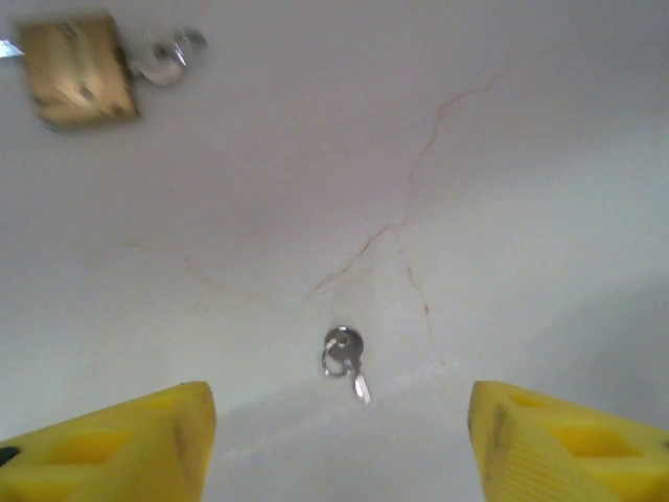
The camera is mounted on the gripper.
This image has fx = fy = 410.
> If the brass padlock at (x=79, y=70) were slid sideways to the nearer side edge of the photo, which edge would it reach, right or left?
Left.
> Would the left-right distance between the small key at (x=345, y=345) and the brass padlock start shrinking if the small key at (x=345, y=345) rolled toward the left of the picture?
Yes.
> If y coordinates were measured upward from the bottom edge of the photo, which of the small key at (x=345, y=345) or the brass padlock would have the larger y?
The brass padlock.
